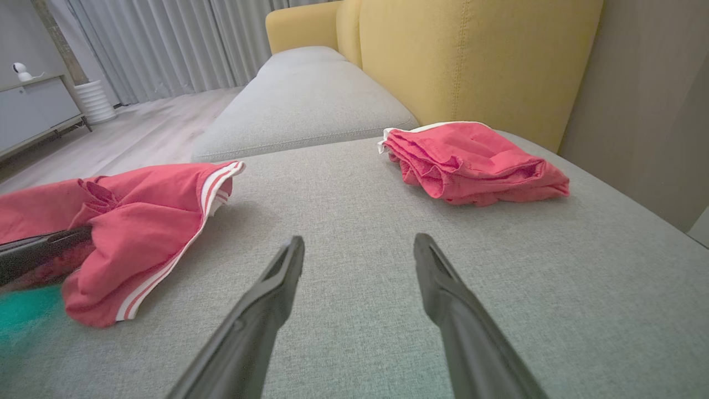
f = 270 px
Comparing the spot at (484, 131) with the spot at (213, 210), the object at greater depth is the spot at (484, 131).
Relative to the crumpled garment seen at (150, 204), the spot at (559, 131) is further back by 38.6 cm.
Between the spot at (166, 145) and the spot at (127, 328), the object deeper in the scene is the spot at (166, 145).
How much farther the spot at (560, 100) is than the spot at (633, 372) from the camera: 41.8 cm.
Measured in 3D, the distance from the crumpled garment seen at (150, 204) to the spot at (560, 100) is 73.8 cm.
